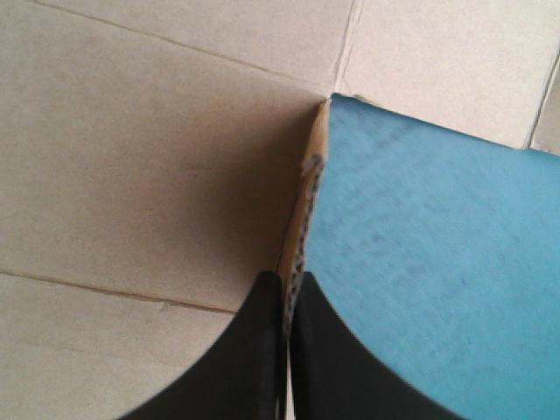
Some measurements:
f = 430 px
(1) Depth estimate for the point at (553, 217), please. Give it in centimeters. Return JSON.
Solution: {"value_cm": 21.4}
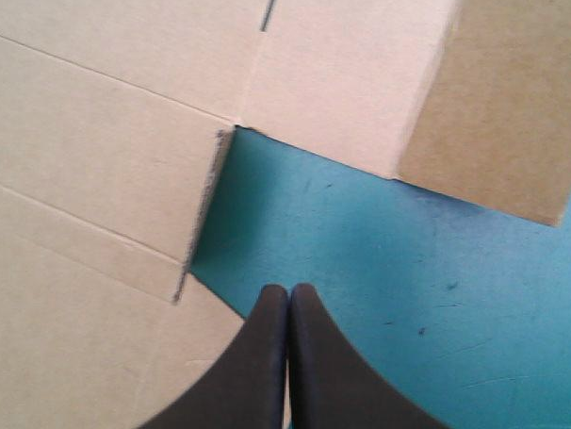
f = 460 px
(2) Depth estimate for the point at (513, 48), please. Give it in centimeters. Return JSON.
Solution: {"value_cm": 25.9}
